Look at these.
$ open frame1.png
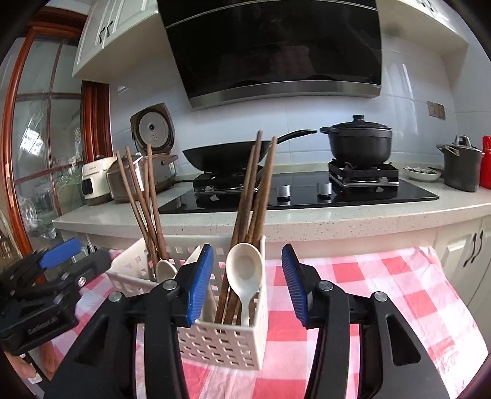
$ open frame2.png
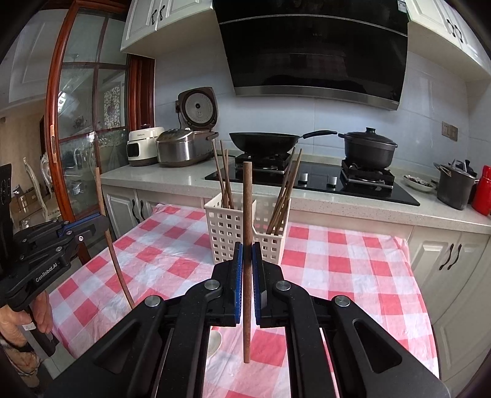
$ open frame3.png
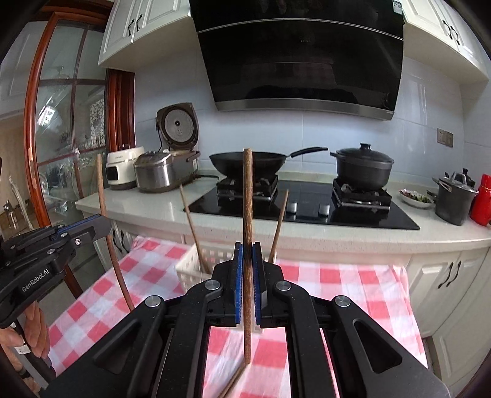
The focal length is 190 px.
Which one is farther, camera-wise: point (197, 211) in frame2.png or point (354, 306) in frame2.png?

Point (197, 211) in frame2.png

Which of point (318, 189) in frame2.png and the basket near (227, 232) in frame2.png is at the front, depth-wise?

The basket near (227, 232) in frame2.png

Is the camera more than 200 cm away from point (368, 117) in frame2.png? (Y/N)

N

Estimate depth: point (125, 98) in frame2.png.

108.5 cm

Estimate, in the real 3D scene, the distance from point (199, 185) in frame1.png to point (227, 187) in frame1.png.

9.4 cm

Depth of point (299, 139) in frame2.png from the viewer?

101.7 cm

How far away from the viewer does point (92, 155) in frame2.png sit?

101.5 cm

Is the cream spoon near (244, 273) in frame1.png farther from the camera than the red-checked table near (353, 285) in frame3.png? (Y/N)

N

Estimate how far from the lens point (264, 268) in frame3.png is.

9.1 cm

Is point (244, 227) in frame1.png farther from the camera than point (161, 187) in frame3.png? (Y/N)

N

